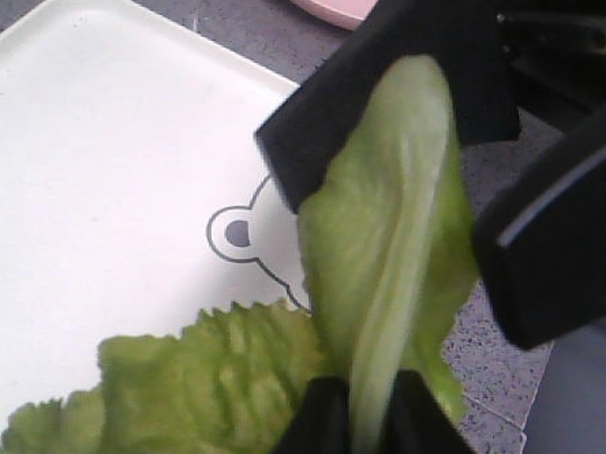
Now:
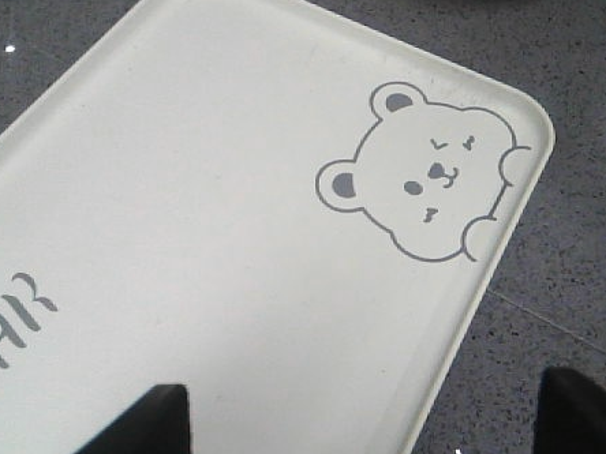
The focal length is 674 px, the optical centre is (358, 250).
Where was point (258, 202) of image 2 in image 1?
[141, 248]
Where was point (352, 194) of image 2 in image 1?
[246, 243]
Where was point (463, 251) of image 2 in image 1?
hidden
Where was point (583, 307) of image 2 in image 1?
[480, 369]
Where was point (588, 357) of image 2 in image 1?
[484, 422]
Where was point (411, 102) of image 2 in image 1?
hidden
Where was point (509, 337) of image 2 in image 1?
hidden
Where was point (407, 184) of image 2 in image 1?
hidden
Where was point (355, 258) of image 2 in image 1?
hidden
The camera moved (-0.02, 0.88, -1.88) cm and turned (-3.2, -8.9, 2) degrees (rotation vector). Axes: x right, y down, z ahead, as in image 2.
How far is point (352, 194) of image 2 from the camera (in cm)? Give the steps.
Same point in image 1: (246, 243)
Lens distortion: small
With the camera's turn undone = (246, 243) rotated by (3.2, 8.9, -2) degrees = (351, 208)
Disparity in y = 208 - 194 = 14 px
Pixels from centre = 208 - 250 = -42 px
Depth = (focal length · move down - pixels from centre · move ahead) / disparity = (674 · 0.88 - (-42) · (-1.88)) / 14 = (593.12 - 78.96) / 14 = 514.16 / 14 = 36.7 cm
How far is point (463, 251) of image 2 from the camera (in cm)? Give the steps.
Same point in image 1: hidden, so can't triangulate
Estimated depth ≈ 36.0 cm
